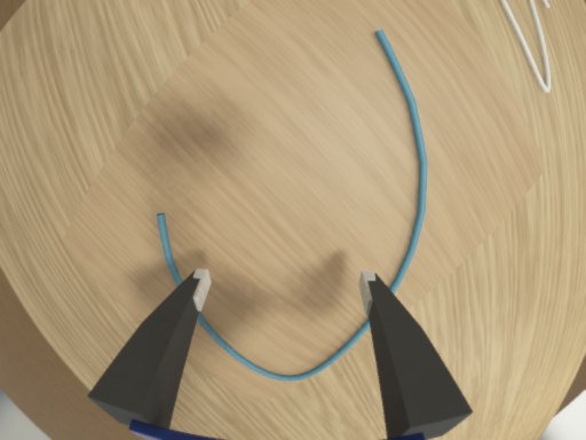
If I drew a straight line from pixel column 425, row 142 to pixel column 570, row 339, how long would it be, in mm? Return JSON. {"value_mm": 498}
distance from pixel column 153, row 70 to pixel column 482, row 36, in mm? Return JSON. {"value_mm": 273}
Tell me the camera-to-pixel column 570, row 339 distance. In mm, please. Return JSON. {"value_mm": 284}
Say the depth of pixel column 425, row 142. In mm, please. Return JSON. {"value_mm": 191}
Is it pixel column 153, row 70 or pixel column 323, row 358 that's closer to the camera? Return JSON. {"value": "pixel column 153, row 70"}
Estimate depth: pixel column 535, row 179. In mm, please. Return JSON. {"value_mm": 199}
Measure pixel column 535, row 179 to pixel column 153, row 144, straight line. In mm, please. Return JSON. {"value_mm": 348}
